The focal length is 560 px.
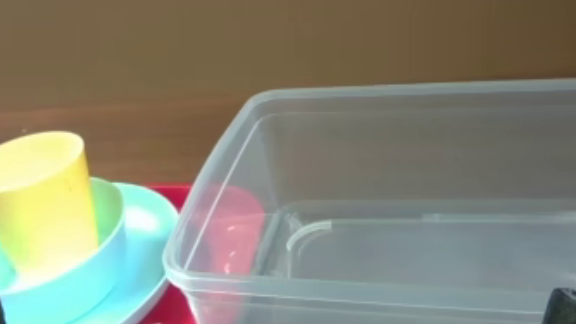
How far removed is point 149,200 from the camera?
1.394 feet

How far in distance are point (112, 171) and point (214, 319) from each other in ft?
0.996

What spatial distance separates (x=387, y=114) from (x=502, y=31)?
0.273 metres

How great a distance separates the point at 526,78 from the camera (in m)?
0.591

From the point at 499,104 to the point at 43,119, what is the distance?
51.3cm

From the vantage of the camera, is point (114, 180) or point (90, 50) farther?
point (90, 50)

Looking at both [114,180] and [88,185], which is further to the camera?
[114,180]

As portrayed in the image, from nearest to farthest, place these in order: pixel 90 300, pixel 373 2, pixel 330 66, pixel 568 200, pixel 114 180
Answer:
pixel 90 300 → pixel 568 200 → pixel 114 180 → pixel 373 2 → pixel 330 66

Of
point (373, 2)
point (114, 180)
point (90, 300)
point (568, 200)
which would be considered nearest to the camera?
point (90, 300)

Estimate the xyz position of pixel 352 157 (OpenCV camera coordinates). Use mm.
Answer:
(44, -4, 388)

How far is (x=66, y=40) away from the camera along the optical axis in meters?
0.627

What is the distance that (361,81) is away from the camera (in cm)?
61.5

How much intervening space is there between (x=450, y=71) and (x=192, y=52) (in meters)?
0.284

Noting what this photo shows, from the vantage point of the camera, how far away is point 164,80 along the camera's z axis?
64.1 cm

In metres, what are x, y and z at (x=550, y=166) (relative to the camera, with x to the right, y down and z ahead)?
(0.169, 0.002, 0.365)

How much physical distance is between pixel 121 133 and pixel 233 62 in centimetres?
14.4

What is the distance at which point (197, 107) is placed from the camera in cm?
62.0

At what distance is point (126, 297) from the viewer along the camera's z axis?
0.355 m

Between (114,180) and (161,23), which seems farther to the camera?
(161,23)

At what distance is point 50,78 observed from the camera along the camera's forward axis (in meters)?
0.657

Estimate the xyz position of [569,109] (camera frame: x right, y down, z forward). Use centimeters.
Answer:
(17.1, -3.2, 34.1)

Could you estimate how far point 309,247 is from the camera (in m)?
0.389

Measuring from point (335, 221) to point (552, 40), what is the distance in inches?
12.96
